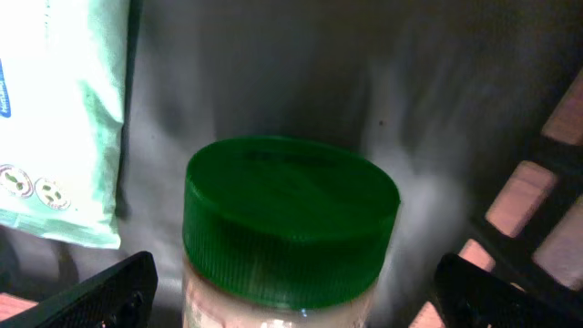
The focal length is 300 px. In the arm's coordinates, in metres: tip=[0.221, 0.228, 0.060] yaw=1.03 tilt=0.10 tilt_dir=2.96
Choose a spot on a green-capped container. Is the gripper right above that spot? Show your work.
Green-capped container: pixel (292, 201)
Going straight down, the gripper lands at: (290, 269)
Gap right in the picture ≈ 0.001 m
Gap up in the picture ≈ 0.028 m
Picture right, in the arm's axes = (cos(yaw), sin(yaw)) = (cos(1.03), sin(1.03)) = (0.515, 0.857)
Picture up, in the arm's axes = (-sin(yaw), cos(yaw)) = (-0.857, 0.515)
Move = gap right × picture right + gap up × picture up = 0.001 × (0.515, 0.857) + 0.028 × (-0.857, 0.515) = (-0.023, 0.015) m
Goal = tip + move = (0.221, 0.228) + (-0.023, 0.015) = (0.198, 0.243) m
Length of the move = √((-0.023)² + 0.015²) = 0.027 m
Lined up (within 0.02 m)? 0.027 ≥ 0.02, so no
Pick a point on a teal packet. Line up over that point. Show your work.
Teal packet: pixel (64, 35)
Going straight down, the gripper lands at: (290, 269)
Gap right in the picture ≈ -0.074 m
Gap up in the picture ≈ 0.069 m
Picture right, in the arm's axes = (cos(yaw), sin(yaw)) = (cos(1.03), sin(1.03)) = (0.515, 0.857)
Picture up, in the arm's axes = (-sin(yaw), cos(yaw)) = (-0.857, 0.515)
Move = gap right × picture right + gap up × picture up = -0.074 × (0.515, 0.857) + 0.069 × (-0.857, 0.515) = (-0.097, -0.028) m
Goal = tip + move = (0.221, 0.228) + (-0.097, -0.028) = (0.124, 0.200) m
Length of the move = √((-0.097)² + (-0.028)²) = 0.101 m
Lined up before the move (within 0.02 m)? 0.101 ≥ 0.02, so no
